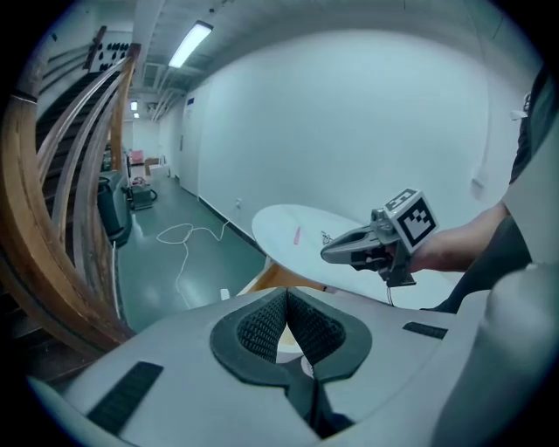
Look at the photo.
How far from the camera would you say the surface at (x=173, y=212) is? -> 1.7 m
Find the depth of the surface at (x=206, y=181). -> 1.8 m
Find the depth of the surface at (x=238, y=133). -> 1.2 m
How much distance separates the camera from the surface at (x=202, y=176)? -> 1.9 m
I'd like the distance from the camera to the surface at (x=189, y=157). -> 2.0 m
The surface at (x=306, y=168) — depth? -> 0.9 m
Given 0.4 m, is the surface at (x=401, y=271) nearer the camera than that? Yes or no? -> yes
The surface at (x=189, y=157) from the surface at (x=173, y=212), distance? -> 1.1 m
